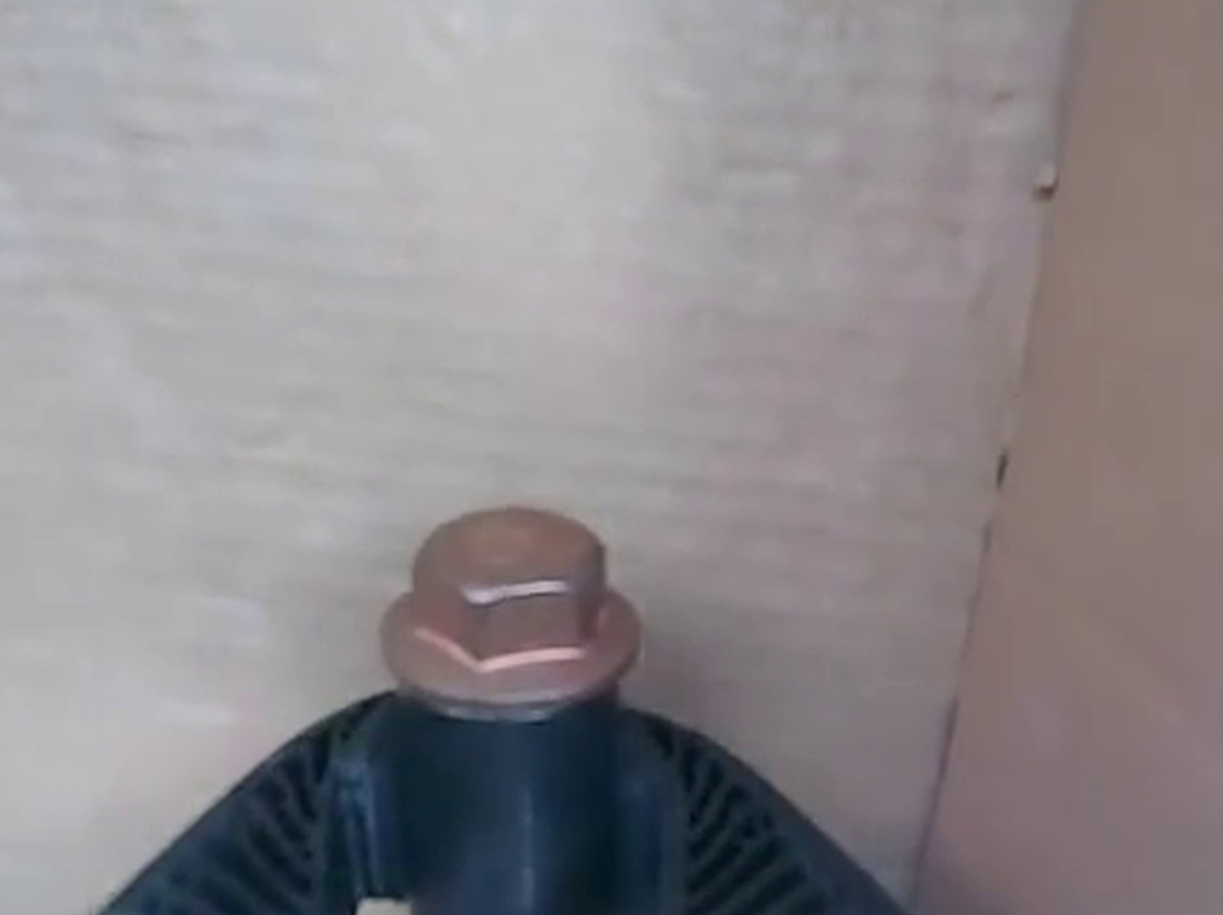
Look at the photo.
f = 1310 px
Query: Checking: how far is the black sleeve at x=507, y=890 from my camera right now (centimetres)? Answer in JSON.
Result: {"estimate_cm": 11.0}
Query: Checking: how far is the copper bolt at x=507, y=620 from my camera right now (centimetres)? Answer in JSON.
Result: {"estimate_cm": 10.4}
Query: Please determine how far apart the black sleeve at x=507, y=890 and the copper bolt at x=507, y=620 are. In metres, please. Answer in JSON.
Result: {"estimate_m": 0.024}
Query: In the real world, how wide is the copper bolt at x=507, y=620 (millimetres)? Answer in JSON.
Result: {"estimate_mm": 20}
